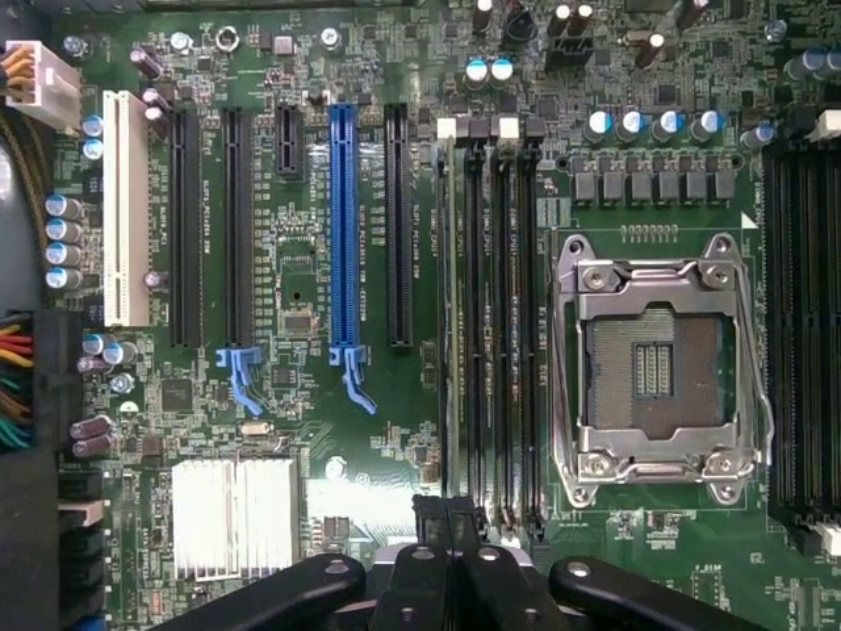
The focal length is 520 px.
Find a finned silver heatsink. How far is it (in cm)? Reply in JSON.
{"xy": [235, 514], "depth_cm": 19.1}
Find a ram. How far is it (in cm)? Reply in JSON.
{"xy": [454, 301], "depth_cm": 19.5}
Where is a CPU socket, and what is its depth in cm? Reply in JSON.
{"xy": [659, 373], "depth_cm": 19.4}
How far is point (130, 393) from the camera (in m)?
0.200
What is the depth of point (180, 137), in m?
0.194
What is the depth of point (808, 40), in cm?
19.7
